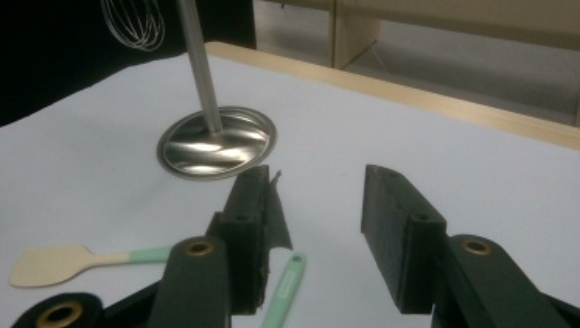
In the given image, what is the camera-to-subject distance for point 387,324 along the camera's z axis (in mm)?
244

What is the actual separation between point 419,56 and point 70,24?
6.532ft

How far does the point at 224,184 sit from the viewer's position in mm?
360

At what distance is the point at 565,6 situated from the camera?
127.2cm

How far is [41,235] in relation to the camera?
0.315 meters

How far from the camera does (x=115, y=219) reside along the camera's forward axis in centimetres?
32.6

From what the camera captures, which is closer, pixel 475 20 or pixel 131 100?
pixel 131 100

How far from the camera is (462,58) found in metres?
2.071

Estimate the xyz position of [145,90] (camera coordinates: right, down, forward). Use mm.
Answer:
(-223, -113, 518)

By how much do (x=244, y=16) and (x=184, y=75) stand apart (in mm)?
944

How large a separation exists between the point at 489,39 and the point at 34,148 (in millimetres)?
2591

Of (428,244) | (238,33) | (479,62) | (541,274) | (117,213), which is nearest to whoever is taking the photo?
(428,244)

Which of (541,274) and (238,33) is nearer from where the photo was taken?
(541,274)

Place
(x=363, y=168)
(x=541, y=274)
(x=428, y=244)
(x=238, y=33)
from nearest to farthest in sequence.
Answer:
(x=428, y=244) → (x=541, y=274) → (x=363, y=168) → (x=238, y=33)

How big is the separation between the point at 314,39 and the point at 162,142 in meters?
2.159

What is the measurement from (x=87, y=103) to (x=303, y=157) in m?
0.344

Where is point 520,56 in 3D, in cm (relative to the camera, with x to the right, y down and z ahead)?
(139.4, -65.0, 206.1)

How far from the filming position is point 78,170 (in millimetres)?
384

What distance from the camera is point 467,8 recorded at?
1448 mm

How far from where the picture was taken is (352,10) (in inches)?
68.42

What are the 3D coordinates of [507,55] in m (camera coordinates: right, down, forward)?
(1.331, -0.666, 2.079)

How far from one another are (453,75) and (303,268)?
6.433 ft

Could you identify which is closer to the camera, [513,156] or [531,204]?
[531,204]
